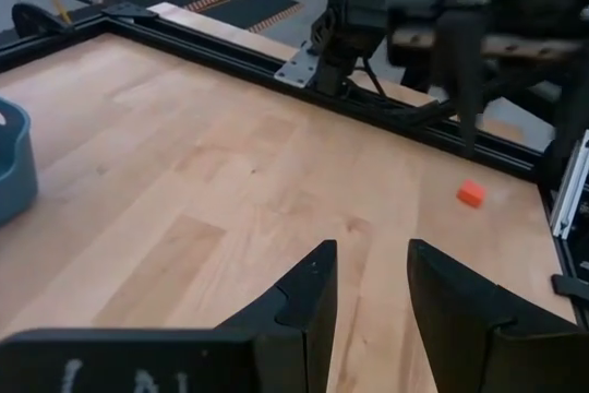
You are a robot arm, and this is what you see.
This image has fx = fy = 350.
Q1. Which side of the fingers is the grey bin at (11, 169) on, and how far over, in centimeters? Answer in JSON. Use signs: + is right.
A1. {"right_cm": -26.1}

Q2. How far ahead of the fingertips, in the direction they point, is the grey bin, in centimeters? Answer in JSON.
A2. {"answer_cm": 16.3}

